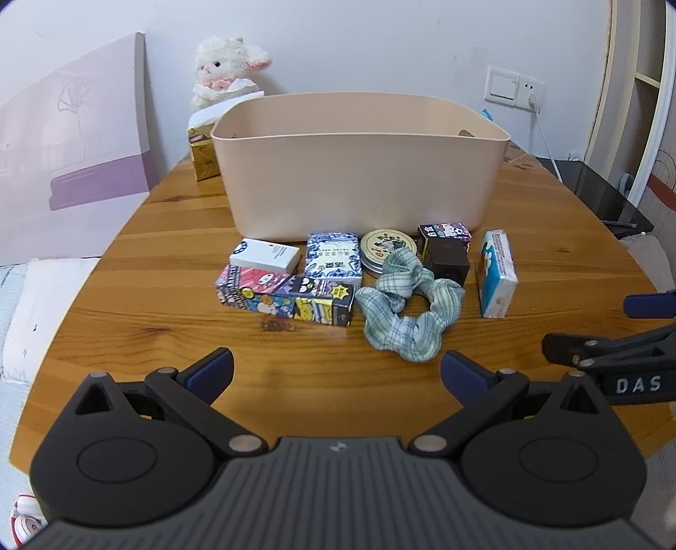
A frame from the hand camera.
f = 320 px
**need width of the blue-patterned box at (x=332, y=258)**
4.6 cm

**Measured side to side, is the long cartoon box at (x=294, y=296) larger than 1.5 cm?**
yes

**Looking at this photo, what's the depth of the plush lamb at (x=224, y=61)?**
45.3 cm

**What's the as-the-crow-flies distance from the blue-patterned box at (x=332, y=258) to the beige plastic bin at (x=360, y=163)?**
8.3 cm

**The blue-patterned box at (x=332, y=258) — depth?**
26.7 cm

